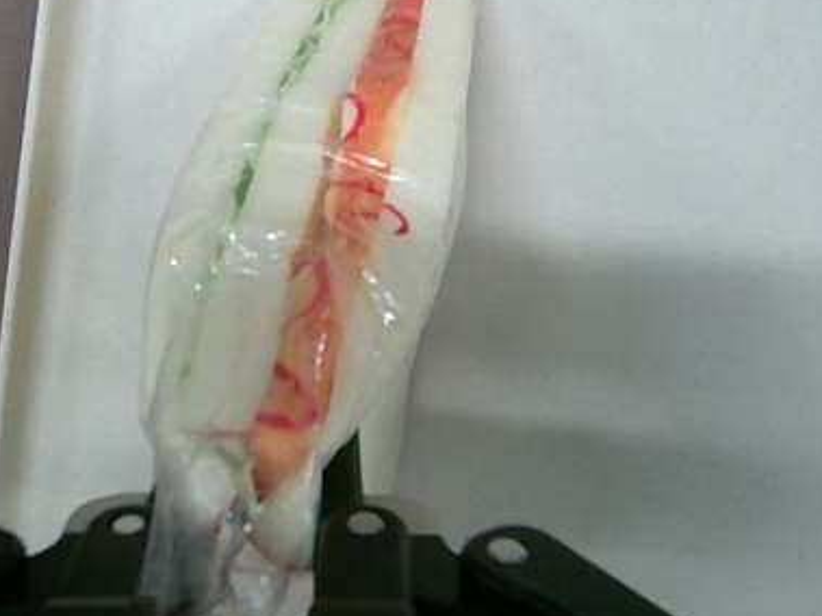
How far ahead of your fingertips is the tray near (764,92), counting only the way the gripper faces? Answer: 2.4 inches
I need to center on the tray near (764,92). Shift left or right? Answer: right
What move do the gripper fingers need, in their own frame, to reach the squeezed sandwich near (311,300)? Answer: right by 0.3 inches; up by 1.6 inches; back by 1.0 inches
Camera frame question: should the TCP go up or down to point at the tray near (764,92)? Answer: up
